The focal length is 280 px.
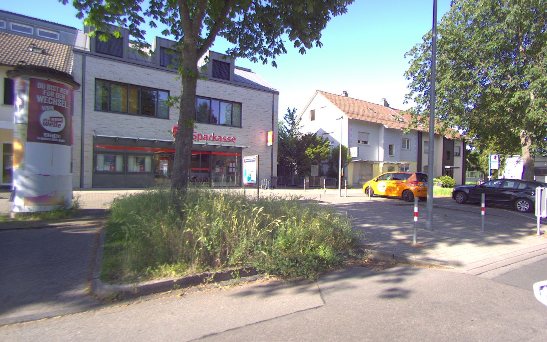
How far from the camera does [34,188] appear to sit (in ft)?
25.4

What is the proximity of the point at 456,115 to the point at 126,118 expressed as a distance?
68.8ft

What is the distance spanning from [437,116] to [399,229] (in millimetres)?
13938

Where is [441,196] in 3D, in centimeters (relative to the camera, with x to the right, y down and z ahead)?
(1052, 141, 1776)

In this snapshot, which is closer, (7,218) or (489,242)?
(489,242)

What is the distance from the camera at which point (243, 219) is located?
5061 millimetres

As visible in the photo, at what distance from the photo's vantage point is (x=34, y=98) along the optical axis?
770cm

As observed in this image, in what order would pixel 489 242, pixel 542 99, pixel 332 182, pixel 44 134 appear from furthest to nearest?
pixel 332 182 → pixel 542 99 → pixel 44 134 → pixel 489 242

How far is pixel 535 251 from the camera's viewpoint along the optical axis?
582cm

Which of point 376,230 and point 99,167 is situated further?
point 99,167

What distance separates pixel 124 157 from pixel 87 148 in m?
1.98

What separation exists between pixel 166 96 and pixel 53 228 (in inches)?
162

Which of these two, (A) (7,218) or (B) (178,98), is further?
(A) (7,218)

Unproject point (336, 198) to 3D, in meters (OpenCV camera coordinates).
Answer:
(3.17, 1.27, 14.57)

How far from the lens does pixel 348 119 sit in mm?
27720

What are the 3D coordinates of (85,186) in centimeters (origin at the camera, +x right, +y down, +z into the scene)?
(-1051, 73, 1548)

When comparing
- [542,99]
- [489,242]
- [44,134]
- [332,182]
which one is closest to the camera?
[489,242]

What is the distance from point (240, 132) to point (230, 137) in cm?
179

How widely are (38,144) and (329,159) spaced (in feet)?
80.3

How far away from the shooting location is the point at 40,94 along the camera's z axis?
775 centimetres

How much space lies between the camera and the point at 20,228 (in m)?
6.52

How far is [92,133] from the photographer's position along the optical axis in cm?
1613

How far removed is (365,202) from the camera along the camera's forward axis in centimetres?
1308
